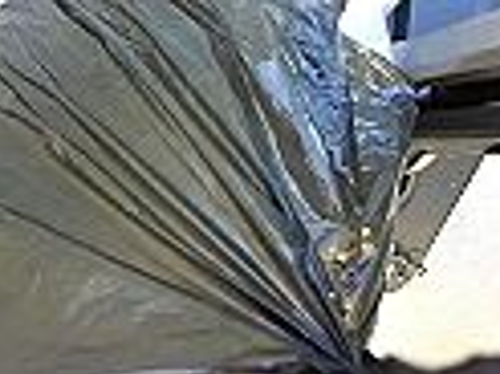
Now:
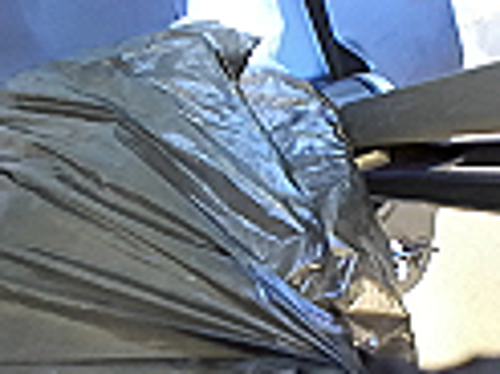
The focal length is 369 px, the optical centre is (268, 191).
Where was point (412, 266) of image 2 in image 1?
[397, 275]
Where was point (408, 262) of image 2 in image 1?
[394, 269]
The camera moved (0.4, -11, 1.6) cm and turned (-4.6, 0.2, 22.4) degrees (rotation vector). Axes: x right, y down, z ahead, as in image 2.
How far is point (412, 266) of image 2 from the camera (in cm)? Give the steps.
Match in image 1: (397, 275)
Lens distortion: small
Without the rotation = (397, 275) rotated by (4.6, -0.2, -22.4) degrees = (411, 191)
Shift in y = 191 - 266 = -75 px
Pixels from centre = 191 - 191 = 0 px
Depth = (focal length * move down - pixels from centre * move ahead) / shift = (369 * (-11) - 0 * 1.6) / (-75) = (-4059 - 0) / (-75) = -4059 / (-75) = 54.1 cm
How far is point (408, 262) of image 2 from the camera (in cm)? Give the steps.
Match in image 1: (394, 269)
Lens distortion: small
Without the rotation = (394, 269) rotated by (4.6, -0.2, -22.4) degrees = (406, 186)
Shift in y = 186 - 262 = -76 px
Pixels from centre = 186 - 191 = -5 px
Depth = (focal length * move down - pixels from centre * move ahead) / shift = (369 * (-11) - (-5) * 1.6) / (-76) = (-4059 - (-8)) / (-76) = -4051 / (-76) = 53.3 cm
